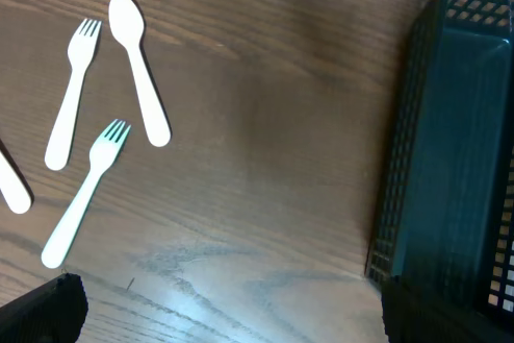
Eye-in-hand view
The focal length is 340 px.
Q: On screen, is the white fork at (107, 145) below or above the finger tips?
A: Above
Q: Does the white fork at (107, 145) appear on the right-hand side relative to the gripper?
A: No
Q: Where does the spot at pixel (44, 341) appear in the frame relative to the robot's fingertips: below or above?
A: Below
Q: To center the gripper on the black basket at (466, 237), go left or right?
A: right
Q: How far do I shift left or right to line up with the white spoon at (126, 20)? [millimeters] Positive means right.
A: -105
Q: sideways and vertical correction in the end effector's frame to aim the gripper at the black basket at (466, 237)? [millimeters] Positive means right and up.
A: 223, -119
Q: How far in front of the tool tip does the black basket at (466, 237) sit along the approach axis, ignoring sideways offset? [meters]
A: 0.19
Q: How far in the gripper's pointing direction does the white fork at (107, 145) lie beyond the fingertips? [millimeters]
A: 238
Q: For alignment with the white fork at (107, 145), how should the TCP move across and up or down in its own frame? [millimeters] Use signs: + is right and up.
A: -119, -48
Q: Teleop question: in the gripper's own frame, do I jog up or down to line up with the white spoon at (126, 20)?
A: up
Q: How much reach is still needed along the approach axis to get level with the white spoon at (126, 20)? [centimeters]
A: 31
